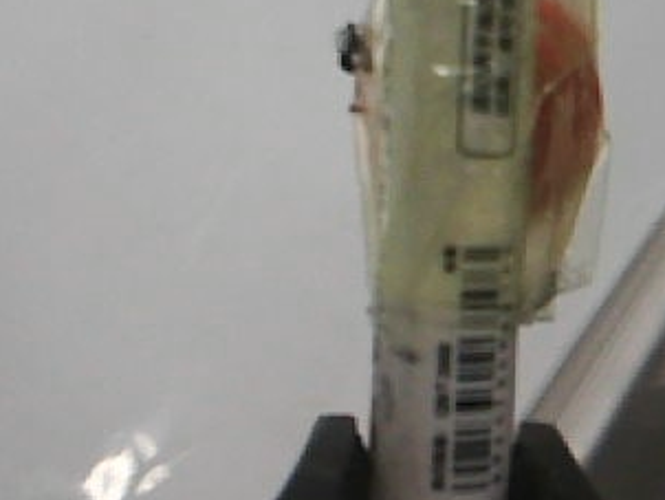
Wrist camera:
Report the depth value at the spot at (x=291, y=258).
approx. 9.5 inches
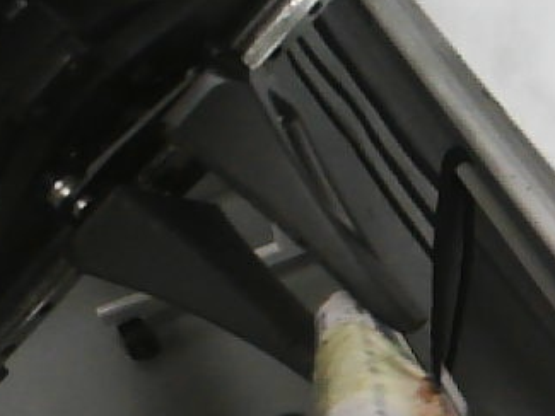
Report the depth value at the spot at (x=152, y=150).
approx. 7.7 inches
